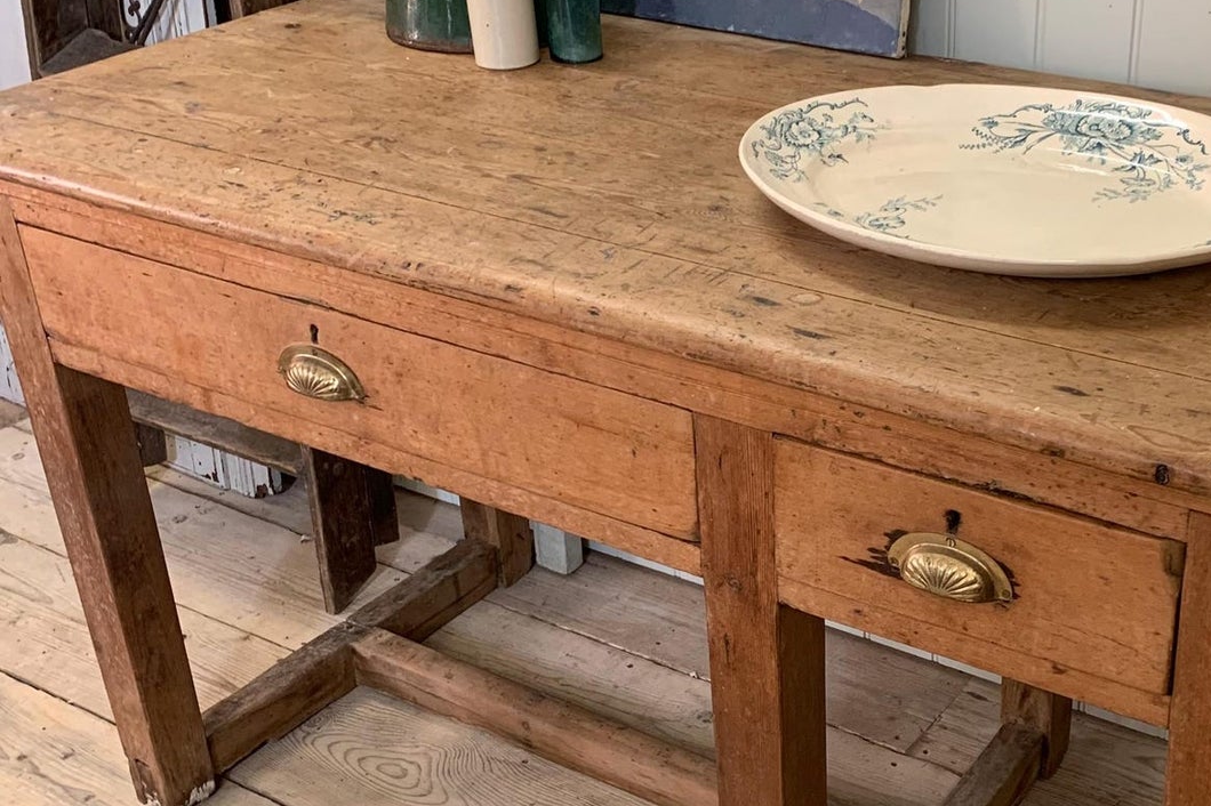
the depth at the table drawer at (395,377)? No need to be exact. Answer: 2.1 m.
